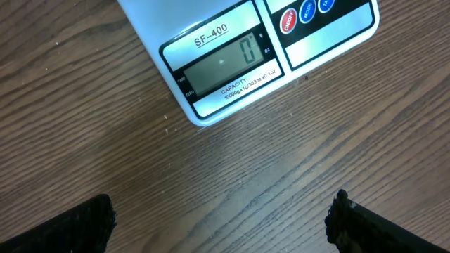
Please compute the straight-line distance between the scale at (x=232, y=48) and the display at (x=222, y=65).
~1.3 centimetres

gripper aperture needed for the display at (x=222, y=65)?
~1.9 centimetres

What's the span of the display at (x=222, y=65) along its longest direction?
~5.1 centimetres

